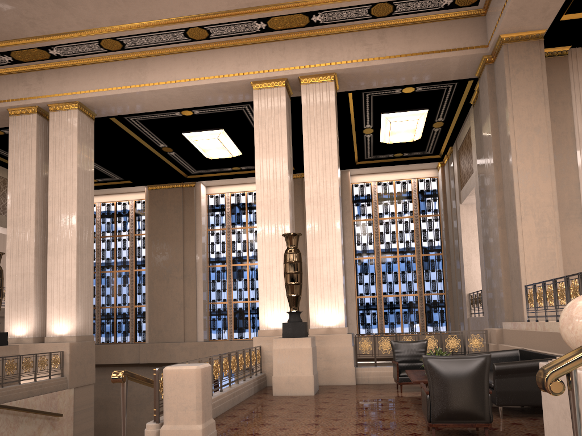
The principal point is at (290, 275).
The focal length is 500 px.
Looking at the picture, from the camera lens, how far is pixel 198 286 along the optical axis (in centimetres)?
1757

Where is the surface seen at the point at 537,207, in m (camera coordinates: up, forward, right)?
(1.20, 8.85, 4.36)

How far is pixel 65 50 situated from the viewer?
1081cm

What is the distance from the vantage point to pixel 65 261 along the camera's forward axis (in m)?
11.0

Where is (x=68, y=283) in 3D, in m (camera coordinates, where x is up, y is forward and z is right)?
(-0.17, 10.95, -4.87)

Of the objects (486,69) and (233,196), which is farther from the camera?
(233,196)

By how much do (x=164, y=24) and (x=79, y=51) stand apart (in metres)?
2.22

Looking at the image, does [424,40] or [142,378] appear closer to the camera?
[142,378]

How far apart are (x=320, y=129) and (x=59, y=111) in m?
6.00

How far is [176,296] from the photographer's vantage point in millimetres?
17579

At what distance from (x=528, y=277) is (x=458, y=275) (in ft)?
20.9

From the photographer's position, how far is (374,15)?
9.93 meters

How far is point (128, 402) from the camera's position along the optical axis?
702 inches

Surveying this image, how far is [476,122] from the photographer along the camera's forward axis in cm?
1174

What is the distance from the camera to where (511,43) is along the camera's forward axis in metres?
9.19

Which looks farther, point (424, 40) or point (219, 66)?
point (219, 66)

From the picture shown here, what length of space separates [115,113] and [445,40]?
7.60 m

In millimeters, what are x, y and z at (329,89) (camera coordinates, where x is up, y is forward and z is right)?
(3871, 10408, 797)

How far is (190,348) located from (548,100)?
1265cm

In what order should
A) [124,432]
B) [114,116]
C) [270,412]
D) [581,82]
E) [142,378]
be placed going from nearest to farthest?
[124,432], [142,378], [270,412], [581,82], [114,116]

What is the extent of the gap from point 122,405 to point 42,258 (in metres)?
7.80

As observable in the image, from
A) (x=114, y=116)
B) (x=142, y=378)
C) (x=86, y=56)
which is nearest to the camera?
(x=142, y=378)

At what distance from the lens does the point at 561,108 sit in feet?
31.6
